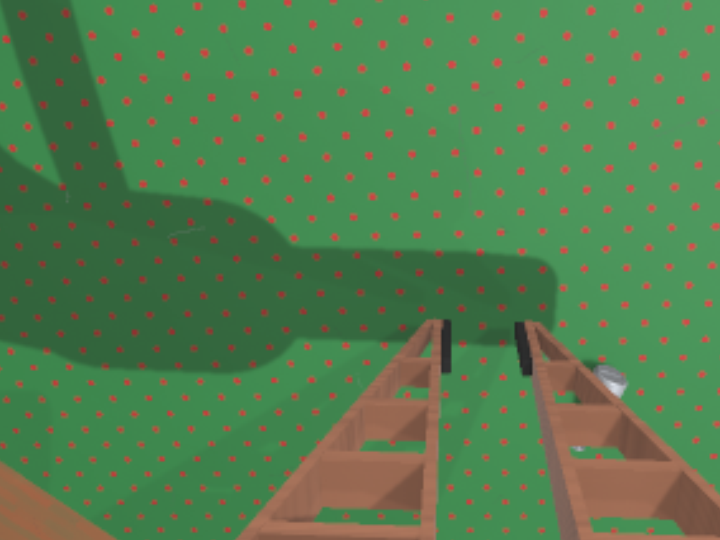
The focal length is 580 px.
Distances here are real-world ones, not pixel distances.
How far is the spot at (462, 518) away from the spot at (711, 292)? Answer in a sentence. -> That's roughly 107 mm.
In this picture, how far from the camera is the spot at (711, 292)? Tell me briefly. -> Around 154 mm.
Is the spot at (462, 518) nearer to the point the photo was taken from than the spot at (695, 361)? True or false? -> false
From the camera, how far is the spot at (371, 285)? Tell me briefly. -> Depth: 171 mm.
